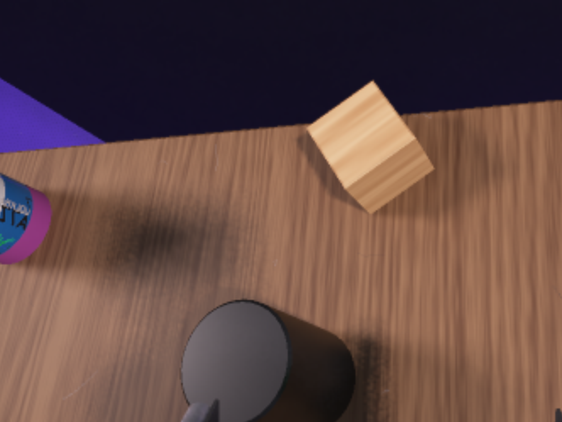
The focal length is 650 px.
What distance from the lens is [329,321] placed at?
32.6 centimetres

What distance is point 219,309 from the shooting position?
269 millimetres

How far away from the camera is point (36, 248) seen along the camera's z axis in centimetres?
42.4

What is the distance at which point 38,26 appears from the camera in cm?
60.7

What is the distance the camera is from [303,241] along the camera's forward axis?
13.64 inches

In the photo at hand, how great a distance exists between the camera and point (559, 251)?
0.287 meters

